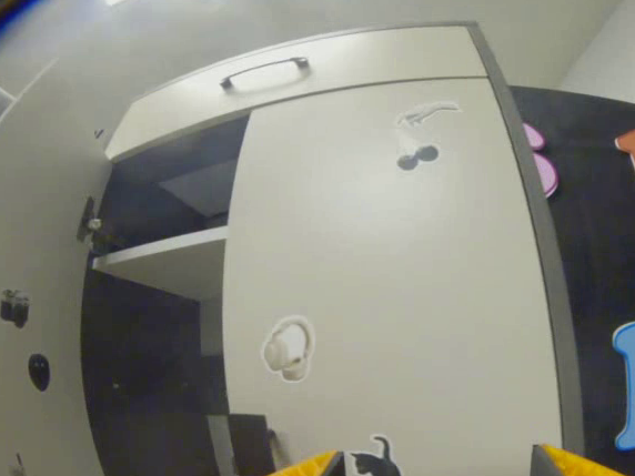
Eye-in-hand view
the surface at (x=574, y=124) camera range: 627 millimetres
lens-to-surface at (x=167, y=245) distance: 382 millimetres
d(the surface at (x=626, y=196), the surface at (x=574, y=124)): 231 millimetres
